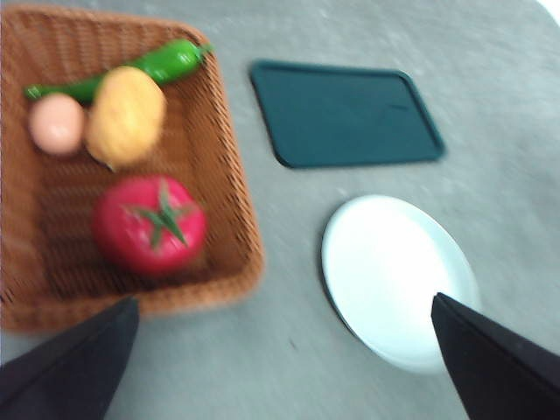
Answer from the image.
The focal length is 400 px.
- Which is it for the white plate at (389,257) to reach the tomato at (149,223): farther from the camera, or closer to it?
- closer
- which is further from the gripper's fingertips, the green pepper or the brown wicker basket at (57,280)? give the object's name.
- the green pepper
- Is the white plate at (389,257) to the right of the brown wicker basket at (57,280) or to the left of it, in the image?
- right
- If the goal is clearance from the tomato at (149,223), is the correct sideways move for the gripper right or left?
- right
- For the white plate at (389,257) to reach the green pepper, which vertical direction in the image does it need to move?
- up
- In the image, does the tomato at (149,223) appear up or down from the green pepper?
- down
